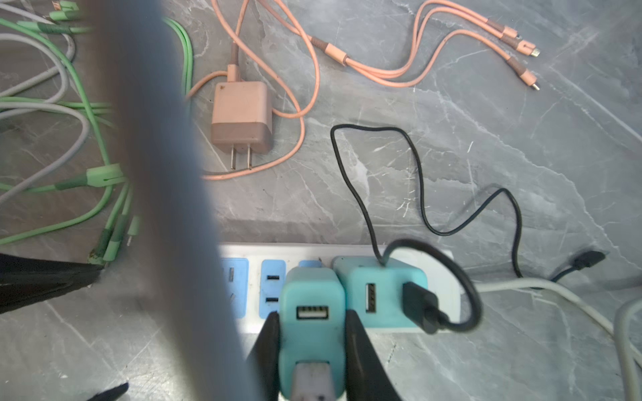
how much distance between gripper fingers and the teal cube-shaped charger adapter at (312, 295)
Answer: 1.7cm
